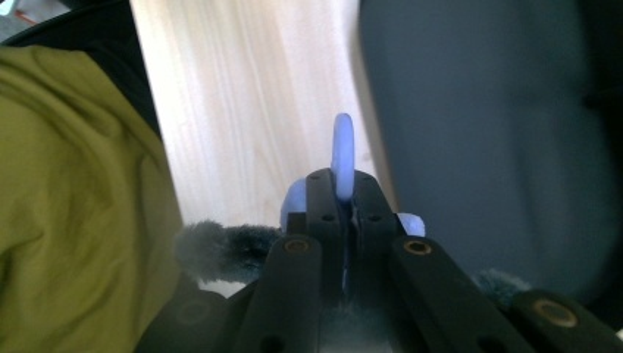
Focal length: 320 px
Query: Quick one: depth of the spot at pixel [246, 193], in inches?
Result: Depth: 9.7 inches.
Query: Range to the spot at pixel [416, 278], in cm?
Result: 6.1 centimeters, roughly.
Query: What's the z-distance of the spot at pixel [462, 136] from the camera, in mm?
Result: Its depth is about 223 millimeters.
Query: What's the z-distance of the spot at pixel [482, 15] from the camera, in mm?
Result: Maybe 216 millimeters.
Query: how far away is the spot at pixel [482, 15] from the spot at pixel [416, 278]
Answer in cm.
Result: Roughly 22.4 centimeters in a straight line.
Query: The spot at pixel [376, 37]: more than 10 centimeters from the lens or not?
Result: Yes.
